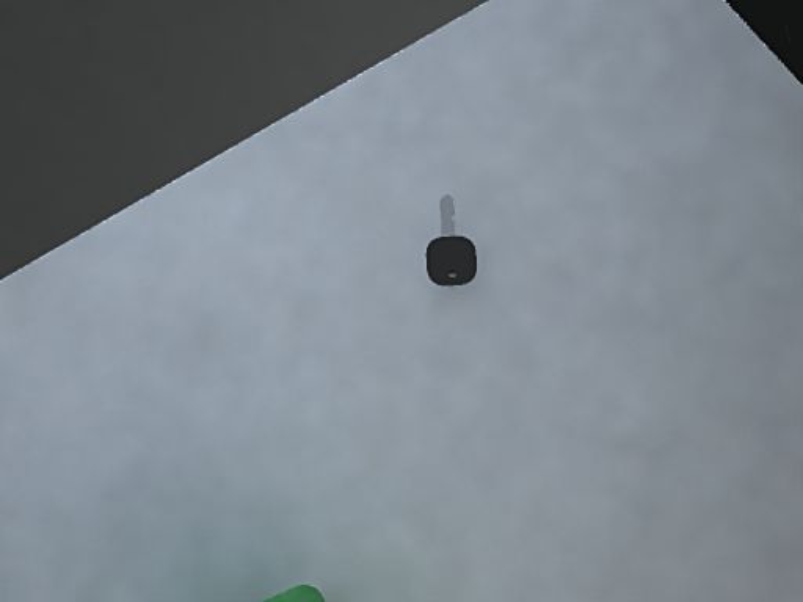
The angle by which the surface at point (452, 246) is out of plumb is 90 deg.
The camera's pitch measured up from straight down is 16 deg.
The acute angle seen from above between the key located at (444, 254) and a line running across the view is 88 deg.
